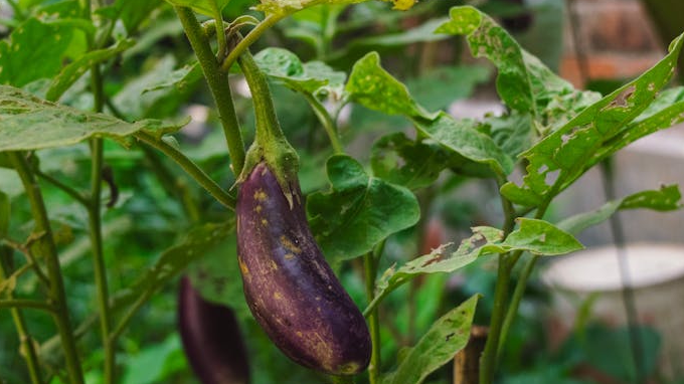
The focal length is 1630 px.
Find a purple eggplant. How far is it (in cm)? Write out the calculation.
Location: (294, 280)
Edge pixels: (245, 178), (340, 373)
Apparent size = √((340 − 245)² + (373 − 178)²) = 217 px
Physical size ≈ 12.2 cm
Depth = focal length × physical size / apparent size = 1630 × 12.2 / 217 = 91.6 cm
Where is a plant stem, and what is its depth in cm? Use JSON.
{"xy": [65, 331], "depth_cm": 113.7}
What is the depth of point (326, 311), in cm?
91.6
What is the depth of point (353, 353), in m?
0.925
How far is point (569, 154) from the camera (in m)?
0.981
